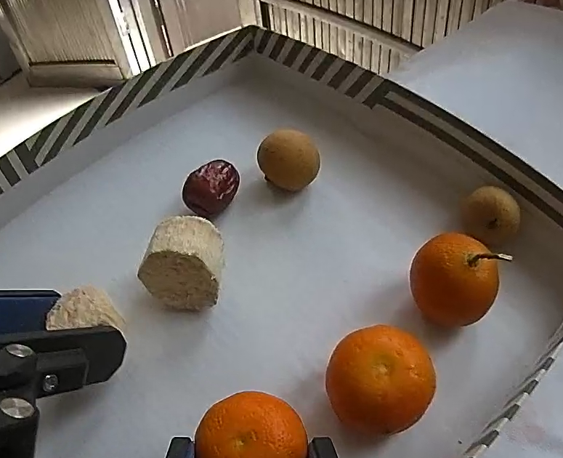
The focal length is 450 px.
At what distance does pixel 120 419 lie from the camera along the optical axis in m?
0.138

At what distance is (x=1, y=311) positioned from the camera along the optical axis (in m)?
0.126

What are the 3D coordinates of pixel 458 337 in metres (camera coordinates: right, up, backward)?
(0.065, -0.037, -0.151)

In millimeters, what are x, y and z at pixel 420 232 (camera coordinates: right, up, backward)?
(59, 0, -184)

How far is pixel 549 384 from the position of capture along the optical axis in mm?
140

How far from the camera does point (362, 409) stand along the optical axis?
0.117 m

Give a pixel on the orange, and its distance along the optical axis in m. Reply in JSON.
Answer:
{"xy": [250, 446], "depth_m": 0.101}

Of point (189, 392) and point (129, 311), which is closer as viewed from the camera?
point (189, 392)

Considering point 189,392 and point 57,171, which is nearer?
point 189,392

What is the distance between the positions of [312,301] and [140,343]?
0.217 feet

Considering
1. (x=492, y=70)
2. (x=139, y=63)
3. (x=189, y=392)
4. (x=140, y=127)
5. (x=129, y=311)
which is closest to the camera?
(x=189, y=392)

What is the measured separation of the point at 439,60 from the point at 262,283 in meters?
0.235

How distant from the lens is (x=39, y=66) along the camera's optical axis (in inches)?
76.41

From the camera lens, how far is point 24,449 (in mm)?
67

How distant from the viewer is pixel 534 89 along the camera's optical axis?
27.2cm

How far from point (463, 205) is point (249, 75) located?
15.1cm

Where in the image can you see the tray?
[529, 374]

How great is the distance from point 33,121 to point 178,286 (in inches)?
79.42

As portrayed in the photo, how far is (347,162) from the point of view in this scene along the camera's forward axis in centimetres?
21.3
